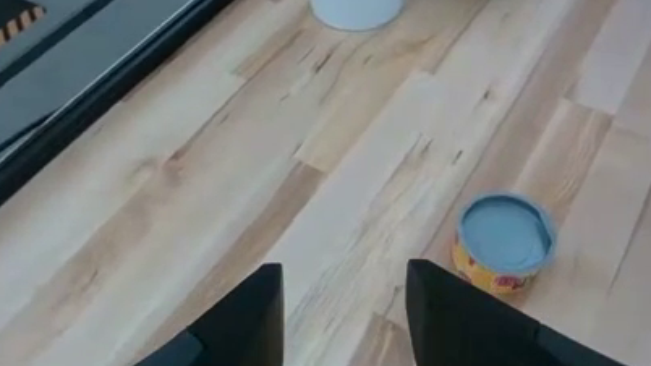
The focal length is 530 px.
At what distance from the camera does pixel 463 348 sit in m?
0.077

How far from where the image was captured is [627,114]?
46.3 centimetres

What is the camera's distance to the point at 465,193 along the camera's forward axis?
423 millimetres

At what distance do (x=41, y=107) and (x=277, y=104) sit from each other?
1574mm

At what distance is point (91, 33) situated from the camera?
78.13 inches

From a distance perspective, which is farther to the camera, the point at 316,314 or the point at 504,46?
the point at 504,46

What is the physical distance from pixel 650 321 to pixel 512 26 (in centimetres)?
31.0

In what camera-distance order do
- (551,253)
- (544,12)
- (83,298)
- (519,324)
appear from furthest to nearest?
(544,12), (83,298), (551,253), (519,324)

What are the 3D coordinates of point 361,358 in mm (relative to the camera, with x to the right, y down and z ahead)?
(24, 117, 349)

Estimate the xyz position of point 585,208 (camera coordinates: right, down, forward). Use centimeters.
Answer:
(19.7, 1.9, 41.0)

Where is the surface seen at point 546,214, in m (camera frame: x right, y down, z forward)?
(0.151, 0.022, 0.369)

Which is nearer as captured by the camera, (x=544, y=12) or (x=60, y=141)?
(x=60, y=141)

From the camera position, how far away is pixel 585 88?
0.484 metres

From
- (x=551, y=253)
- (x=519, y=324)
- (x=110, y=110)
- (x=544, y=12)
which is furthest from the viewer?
(x=544, y=12)

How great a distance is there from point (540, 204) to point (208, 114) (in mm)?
297

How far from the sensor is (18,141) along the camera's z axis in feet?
1.533

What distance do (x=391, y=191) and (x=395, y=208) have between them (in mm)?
16

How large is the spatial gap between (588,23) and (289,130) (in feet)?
1.047

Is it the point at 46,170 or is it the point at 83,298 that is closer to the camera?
the point at 83,298

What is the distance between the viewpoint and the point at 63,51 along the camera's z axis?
6.314ft

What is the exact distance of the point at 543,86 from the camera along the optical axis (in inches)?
19.18

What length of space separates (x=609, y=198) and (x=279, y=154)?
0.264 m

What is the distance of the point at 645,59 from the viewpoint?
50.2 centimetres
